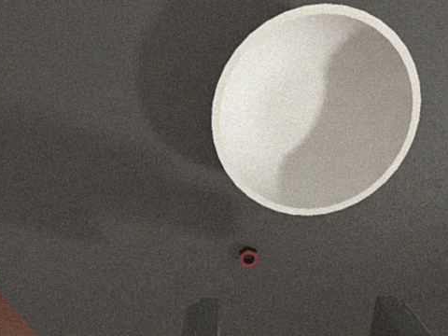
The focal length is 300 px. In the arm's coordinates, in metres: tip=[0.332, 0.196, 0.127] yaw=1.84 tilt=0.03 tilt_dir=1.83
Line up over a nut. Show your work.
Nut: at (251, 260)
Where the gripper would land: (273, 251)
Offset right in the picture ~ -0.012 m
Offset up in the picture ~ -0.004 m
Picture right, in the arm's axes = (cos(yaw), sin(yaw)) = (cos(1.84), sin(1.84)) = (-0.266, 0.964)
Picture up, in the arm's axes = (-sin(yaw), cos(yaw)) = (-0.964, -0.266)
Move = offset right * picture right + offset up * picture up = -0.012 * (-0.266, 0.964) + (-0.004) * (-0.964, -0.266) = (0.007, -0.011) m
Target = tip + move = (0.332, 0.196) + (0.007, -0.011) = (0.339, 0.185) m
Length of the move = sqrt(0.007**2 + (-0.011)**2) = 0.013 m
Lined up before moving (within 0.02 m)? 0.013 < 0.02, so yes
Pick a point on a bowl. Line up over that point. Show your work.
Bowl: at (315, 109)
Where the gripper would land: (273, 251)
Offset right in the picture ~ 0.016 m
Offset up in the picture ~ 0.078 m
Picture right, in the arm's axes = (cos(yaw), sin(yaw)) = (cos(1.84), sin(1.84)) = (-0.266, 0.964)
Picture up, in the arm's axes = (-sin(yaw), cos(yaw)) = (-0.964, -0.266)
Move = offset right * picture right + offset up * picture up = 0.016 * (-0.266, 0.964) + 0.078 * (-0.964, -0.266) = (-0.079, -0.005) m
Target = tip + move = (0.332, 0.196) + (-0.079, -0.005) = (0.253, 0.191) m
Length of the move = sqrt((-0.079)**2 + (-0.005)**2) = 0.079 m
Lined up before moving (within 0.02 m)? 0.079 >= 0.02, so no
